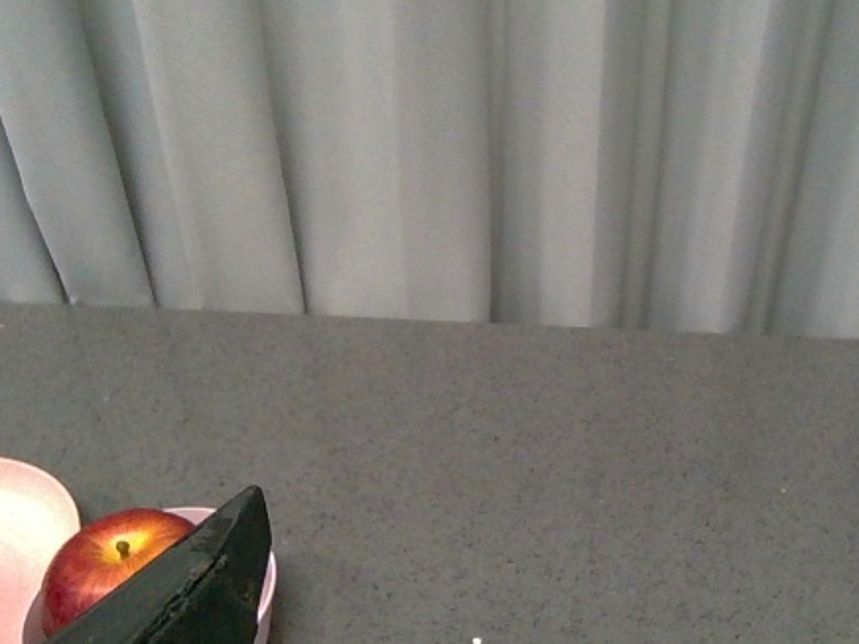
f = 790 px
Sideways adjustment for the apple?
1. 18.6 centimetres to the right 2. 18.6 centimetres to the left
=> 2
Find the distance between the apple and the camera.
1. 11.9 centimetres 2. 20.3 centimetres 3. 59.4 centimetres 4. 34.7 centimetres
=> 4
by how far is the apple above or below the gripper axis in the wrist cam image
1. 19.4 centimetres down 2. 19.4 centimetres up
=> 1
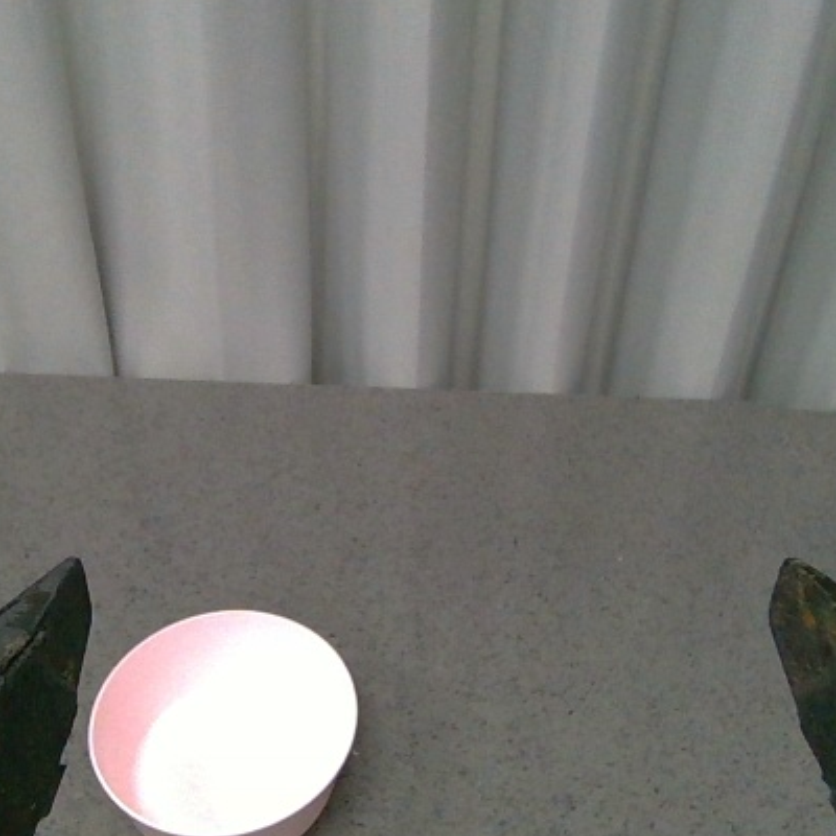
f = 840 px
Sideways adjustment for the bowl at pixel (224, 734)?
1. 7.0 centimetres to the right 2. 7.0 centimetres to the left
=> 2
Find the distance between the bowl at pixel (224, 734) and the camera.
1. 41.9 centimetres 2. 21.5 centimetres
=> 1
by how far is the bowl at pixel (224, 734) above or below the gripper axis in the wrist cam image
1. 28.9 centimetres up 2. 28.9 centimetres down
=> 2
